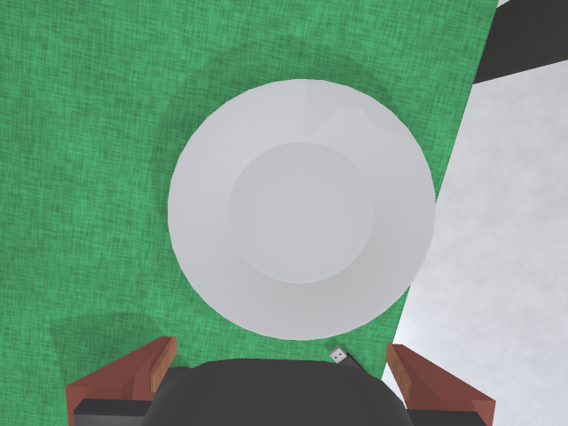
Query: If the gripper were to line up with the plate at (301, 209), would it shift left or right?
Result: Right
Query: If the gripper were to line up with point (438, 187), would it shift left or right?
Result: Right
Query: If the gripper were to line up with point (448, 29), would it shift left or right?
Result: Right
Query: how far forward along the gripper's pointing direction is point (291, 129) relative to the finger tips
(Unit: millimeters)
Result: ~154 millimeters
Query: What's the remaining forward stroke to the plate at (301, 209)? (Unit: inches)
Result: ~6 inches
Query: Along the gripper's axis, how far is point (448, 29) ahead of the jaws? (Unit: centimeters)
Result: ~16 centimeters
